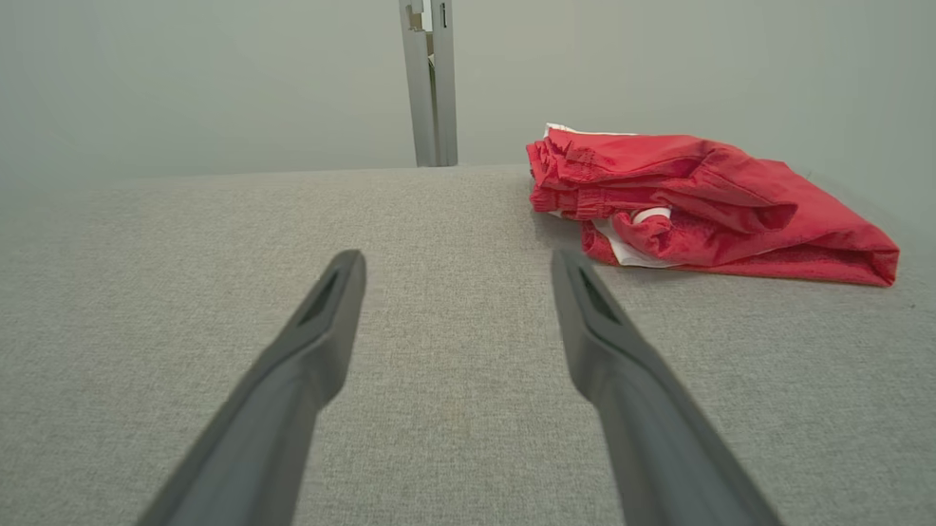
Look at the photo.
Q1. Give a pixel on the garment, and its distance along the optical axis in cm.
A1. x=717, y=198, 29 centimeters

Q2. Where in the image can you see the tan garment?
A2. I can't spot any tan garment.

